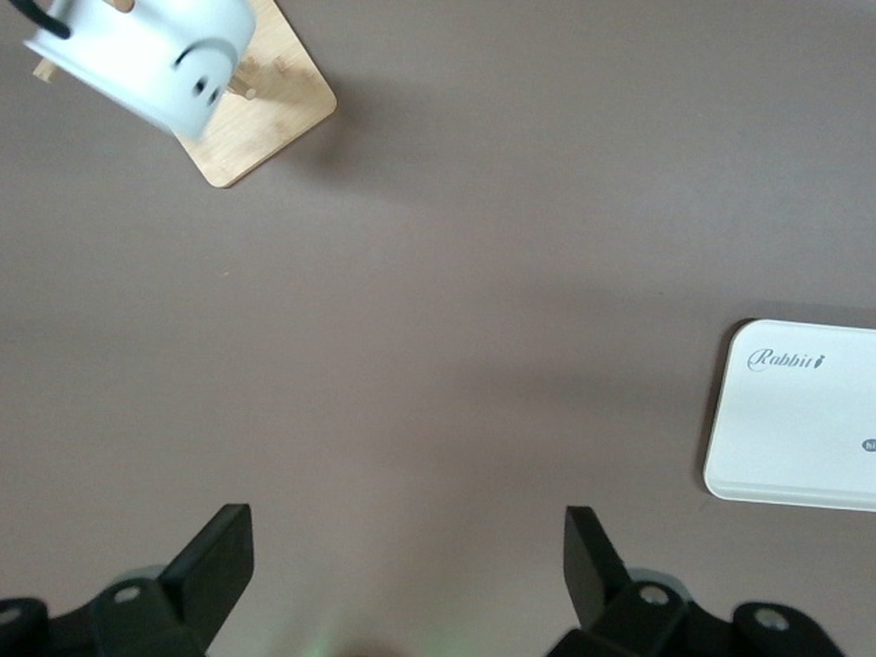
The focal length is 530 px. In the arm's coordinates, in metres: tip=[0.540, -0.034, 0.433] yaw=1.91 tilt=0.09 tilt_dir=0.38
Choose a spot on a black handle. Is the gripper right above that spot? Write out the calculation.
Black handle: pixel (52, 23)
Spot straight below the gripper: (431, 321)
Error right in the picture ≈ -0.178 m
Error up in the picture ≈ 0.199 m
Picture right, in the arm's axes = (cos(yaw), sin(yaw)) = (cos(1.91), sin(1.91)) = (-0.333, 0.943)
Picture up, in the arm's axes = (-sin(yaw), cos(yaw)) = (-0.943, -0.333)
Move = error right × picture right + error up × picture up = -0.178 × (-0.333, 0.943) + 0.199 × (-0.943, -0.333) = (-0.128, -0.234) m
Target = tip + move = (0.540, -0.034) + (-0.128, -0.234) = (0.412, -0.268) m
Length of the move = √((-0.128)² + (-0.234)²) = 0.267 m
Lined up (within 0.02 m)? 0.267 ≥ 0.02, so no
